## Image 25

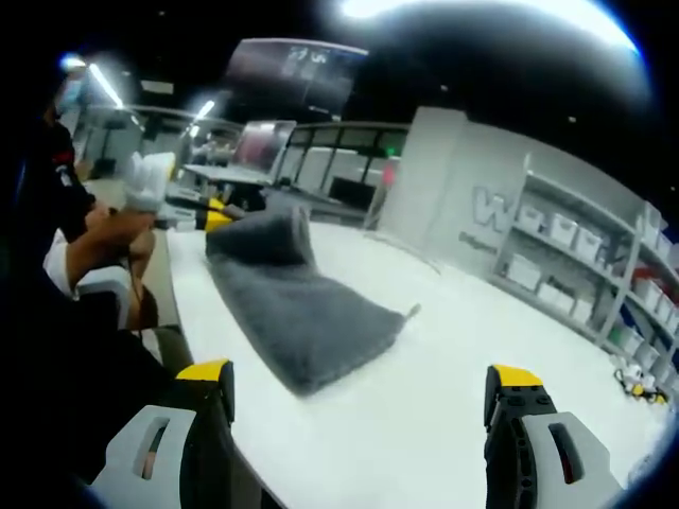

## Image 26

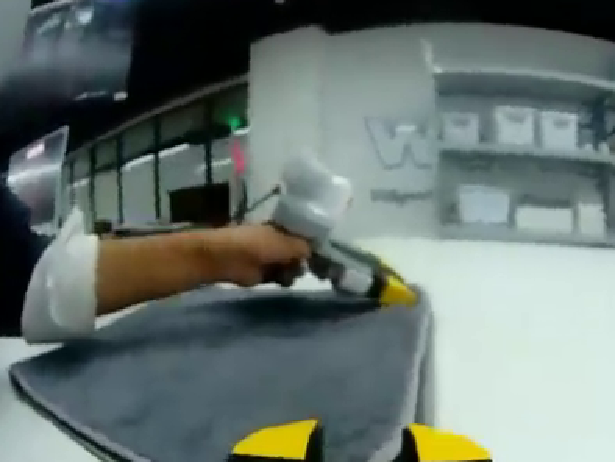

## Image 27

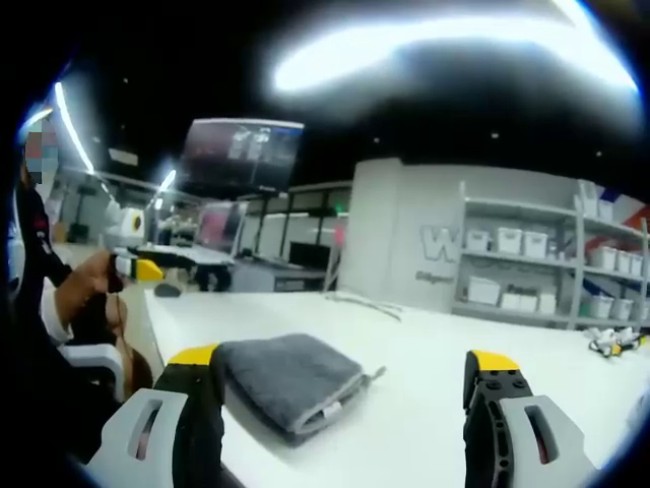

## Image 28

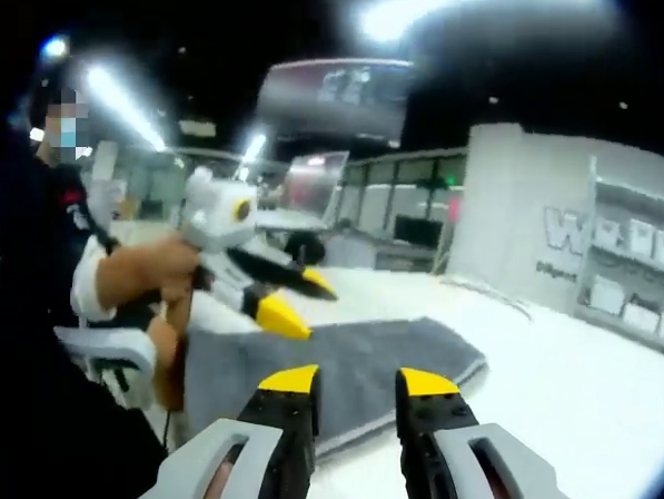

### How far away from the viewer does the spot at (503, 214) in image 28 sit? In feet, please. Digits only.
7.0

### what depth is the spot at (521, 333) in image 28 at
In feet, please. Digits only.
1.3

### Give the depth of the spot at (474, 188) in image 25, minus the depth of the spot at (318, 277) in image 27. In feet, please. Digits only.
-2.0

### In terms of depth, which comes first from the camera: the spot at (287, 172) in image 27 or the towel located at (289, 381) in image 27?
towel located at (289, 381) in image 27

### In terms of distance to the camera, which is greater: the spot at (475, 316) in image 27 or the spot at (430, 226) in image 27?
spot at (430, 226) in image 27

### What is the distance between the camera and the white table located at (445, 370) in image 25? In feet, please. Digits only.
0.9

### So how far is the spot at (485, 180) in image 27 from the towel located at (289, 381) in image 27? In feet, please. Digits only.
10.6

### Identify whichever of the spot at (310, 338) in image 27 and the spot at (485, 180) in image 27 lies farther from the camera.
spot at (485, 180) in image 27

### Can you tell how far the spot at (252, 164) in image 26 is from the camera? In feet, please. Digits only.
9.9

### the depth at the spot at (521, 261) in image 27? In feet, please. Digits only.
6.6

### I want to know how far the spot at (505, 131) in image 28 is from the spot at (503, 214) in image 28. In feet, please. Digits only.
3.6

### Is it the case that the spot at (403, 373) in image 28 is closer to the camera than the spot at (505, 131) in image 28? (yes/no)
yes

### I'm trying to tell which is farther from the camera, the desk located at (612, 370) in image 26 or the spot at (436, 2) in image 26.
spot at (436, 2) in image 26

